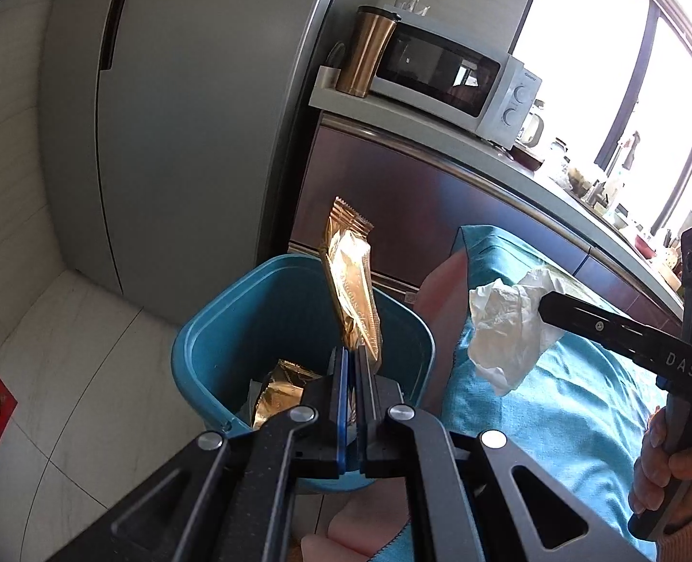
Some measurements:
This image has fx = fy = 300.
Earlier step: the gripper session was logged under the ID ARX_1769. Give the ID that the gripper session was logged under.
The gripper session was logged under ARX_1769.
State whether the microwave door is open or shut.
The microwave door is shut.
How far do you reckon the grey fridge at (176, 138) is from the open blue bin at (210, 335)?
approximately 46.7 cm
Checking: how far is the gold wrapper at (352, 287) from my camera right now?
approximately 14.0 cm
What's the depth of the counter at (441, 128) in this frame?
approximately 52.9 cm
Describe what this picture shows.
In a kitchen, a black gripper holds a shiny gold wrapper over a blue bin while a second black gripper on the right holds a crumpled white tissue.
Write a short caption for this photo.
Two black grippers hold rubbish near a bin in a kitchen.
